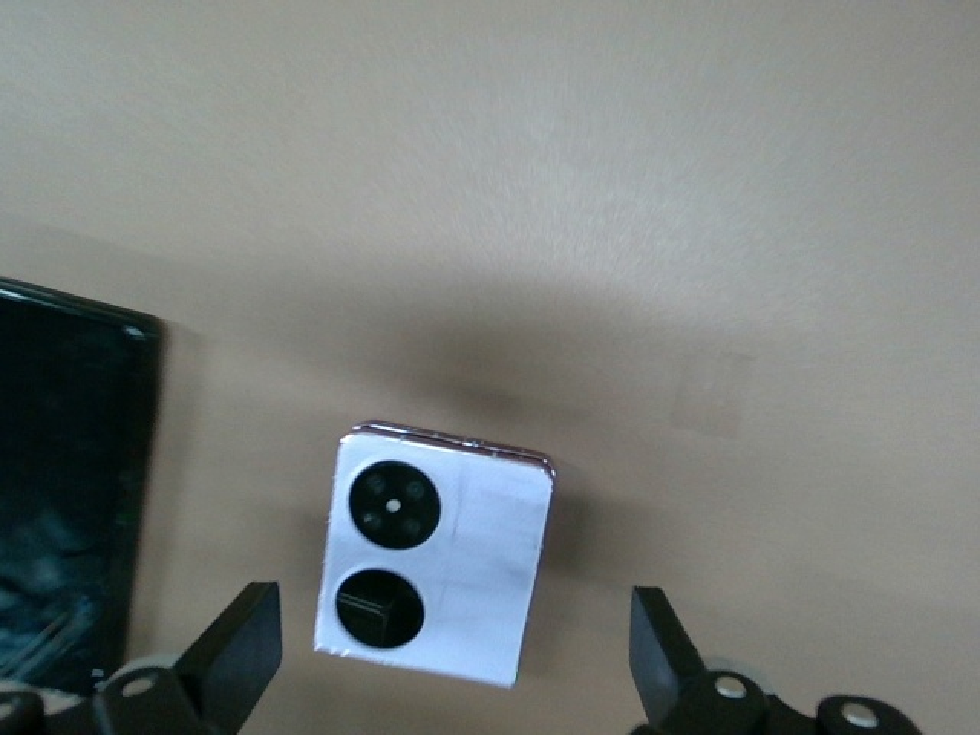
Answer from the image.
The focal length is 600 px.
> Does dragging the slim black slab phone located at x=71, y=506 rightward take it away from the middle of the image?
No.
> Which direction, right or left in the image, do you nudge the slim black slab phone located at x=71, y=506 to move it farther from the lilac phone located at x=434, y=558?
Left.
